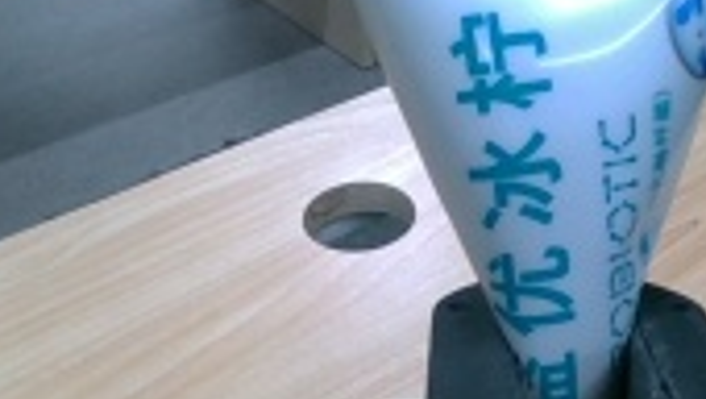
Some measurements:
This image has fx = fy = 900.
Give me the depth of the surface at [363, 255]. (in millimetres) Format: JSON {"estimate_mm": 384}
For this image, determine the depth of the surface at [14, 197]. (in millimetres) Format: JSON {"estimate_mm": 1546}
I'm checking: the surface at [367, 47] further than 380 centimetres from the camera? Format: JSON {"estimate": false}
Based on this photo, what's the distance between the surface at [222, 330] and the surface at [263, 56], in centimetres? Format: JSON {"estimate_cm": 154.5}
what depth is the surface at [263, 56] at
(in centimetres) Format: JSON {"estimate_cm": 186.1}
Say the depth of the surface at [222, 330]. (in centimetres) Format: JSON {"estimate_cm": 35.5}
